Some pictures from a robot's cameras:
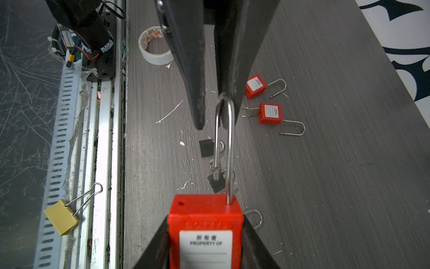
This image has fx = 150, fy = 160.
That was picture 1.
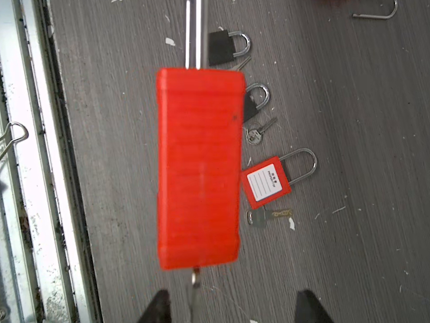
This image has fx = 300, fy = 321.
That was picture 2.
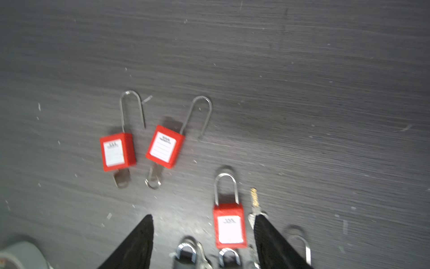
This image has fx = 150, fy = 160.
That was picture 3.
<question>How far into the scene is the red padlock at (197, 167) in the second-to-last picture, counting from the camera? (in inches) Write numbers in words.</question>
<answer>Three inches</answer>
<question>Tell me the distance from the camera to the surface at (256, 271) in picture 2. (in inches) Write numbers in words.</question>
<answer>Thirteen inches</answer>
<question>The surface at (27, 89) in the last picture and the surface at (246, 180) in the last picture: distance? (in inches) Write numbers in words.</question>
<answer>Fifteen inches</answer>
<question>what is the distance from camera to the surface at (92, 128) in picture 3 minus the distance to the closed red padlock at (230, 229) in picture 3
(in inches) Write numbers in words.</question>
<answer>Two inches</answer>
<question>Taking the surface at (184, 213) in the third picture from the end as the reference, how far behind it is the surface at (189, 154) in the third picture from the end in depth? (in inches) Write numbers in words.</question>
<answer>Nine inches</answer>
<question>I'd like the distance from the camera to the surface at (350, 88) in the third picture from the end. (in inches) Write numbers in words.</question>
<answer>Fifteen inches</answer>
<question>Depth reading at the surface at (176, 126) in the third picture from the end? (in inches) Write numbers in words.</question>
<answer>Thirteen inches</answer>
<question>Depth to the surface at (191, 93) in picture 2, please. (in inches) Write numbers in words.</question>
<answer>Three inches</answer>
